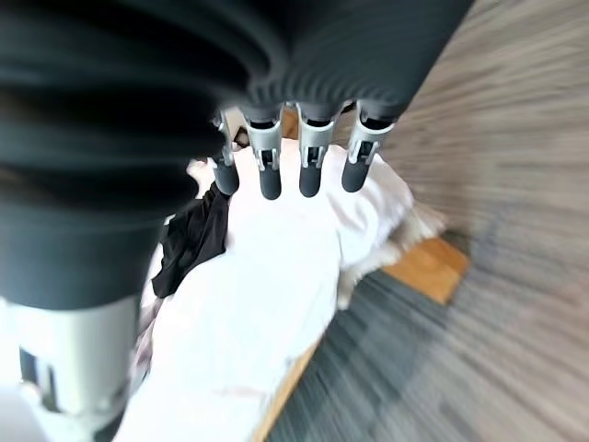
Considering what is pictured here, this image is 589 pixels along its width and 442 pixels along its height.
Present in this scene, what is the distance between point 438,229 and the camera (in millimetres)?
607

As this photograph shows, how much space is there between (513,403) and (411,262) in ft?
0.961

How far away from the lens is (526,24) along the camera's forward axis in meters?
0.790

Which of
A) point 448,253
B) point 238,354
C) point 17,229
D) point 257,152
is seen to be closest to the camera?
point 17,229

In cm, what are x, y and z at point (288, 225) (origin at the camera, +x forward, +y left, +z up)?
(49.8, -1.4, 1.7)

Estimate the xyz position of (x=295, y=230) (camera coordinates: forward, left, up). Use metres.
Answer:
(0.498, -0.026, 0.008)

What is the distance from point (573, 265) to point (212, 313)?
65.5cm

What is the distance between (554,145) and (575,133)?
0.133 ft

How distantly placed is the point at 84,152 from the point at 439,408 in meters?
0.759

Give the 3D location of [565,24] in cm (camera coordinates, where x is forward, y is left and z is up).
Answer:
(69.4, -70.5, 52.1)

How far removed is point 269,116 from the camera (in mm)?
126

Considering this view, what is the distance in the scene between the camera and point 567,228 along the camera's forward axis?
544mm

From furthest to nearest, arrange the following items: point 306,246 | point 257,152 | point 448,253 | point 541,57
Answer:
point 541,57 > point 448,253 > point 306,246 > point 257,152

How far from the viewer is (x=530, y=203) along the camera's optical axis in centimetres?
61.6

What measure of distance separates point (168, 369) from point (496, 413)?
1.981 feet

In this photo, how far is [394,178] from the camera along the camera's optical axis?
1.812 feet

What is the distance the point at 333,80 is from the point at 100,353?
9.5 centimetres

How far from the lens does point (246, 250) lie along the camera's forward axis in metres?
0.511

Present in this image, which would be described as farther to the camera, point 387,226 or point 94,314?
point 387,226

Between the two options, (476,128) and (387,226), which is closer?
(387,226)

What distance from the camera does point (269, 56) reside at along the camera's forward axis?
0.209 ft

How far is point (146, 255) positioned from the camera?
77mm

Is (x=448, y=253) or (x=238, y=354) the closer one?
(x=238, y=354)
